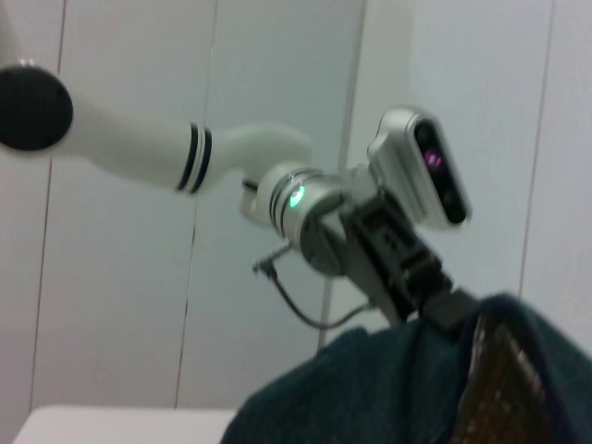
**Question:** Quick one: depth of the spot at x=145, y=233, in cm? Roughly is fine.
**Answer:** approximately 143 cm

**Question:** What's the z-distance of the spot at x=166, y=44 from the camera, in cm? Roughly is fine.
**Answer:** approximately 145 cm

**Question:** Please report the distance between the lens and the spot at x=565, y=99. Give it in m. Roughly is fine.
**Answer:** approximately 0.64 m

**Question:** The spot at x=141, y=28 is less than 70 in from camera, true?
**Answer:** yes

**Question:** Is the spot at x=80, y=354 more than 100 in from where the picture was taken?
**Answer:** no

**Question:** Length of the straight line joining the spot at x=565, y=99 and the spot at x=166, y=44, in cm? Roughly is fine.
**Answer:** approximately 108 cm

